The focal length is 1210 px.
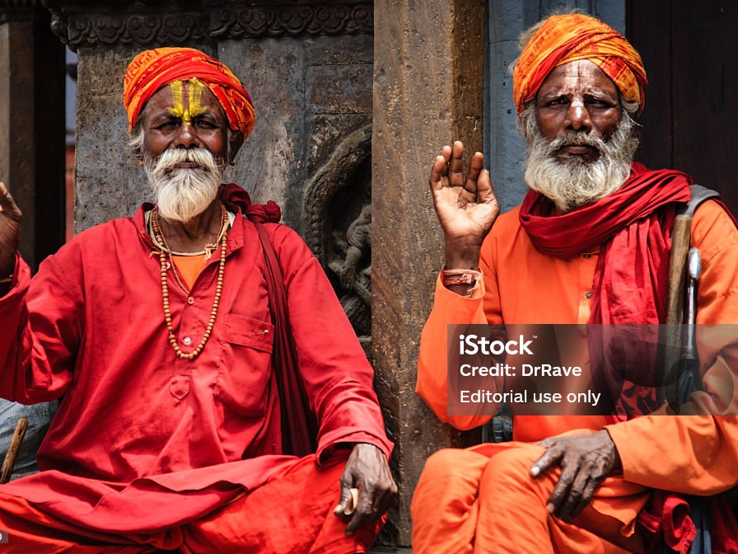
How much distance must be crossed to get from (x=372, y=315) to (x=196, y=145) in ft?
2.90

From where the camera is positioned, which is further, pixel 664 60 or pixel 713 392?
pixel 664 60

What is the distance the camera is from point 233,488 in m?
3.76

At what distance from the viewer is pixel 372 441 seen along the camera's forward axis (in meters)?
3.75

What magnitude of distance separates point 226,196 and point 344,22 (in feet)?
3.71

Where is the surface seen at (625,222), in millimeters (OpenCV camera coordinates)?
(816, -174, 3847)

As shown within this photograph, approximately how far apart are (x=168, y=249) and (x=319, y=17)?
1.43 metres

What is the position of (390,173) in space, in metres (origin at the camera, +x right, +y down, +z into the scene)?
(0.07, -0.35, 4.15)

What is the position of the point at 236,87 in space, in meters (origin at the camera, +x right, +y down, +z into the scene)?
(-0.49, -0.70, 4.46)

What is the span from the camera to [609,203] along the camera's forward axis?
151 inches

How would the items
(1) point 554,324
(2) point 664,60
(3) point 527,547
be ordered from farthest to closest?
(2) point 664,60 → (1) point 554,324 → (3) point 527,547

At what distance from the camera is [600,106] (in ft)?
13.4

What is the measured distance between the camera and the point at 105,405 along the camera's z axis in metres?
4.06

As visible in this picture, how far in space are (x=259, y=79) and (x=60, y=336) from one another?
166cm

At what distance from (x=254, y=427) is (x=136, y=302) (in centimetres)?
59

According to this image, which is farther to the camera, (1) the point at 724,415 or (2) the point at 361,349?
(2) the point at 361,349

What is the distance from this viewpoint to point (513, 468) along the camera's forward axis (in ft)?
11.2

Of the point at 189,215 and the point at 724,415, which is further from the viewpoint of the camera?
the point at 189,215

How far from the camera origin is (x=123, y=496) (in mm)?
3759

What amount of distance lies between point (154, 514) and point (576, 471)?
1.28m

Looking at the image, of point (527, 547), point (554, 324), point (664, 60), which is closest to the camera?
point (527, 547)

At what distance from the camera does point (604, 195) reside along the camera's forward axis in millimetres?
3967

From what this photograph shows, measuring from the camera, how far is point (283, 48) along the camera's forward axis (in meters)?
5.23
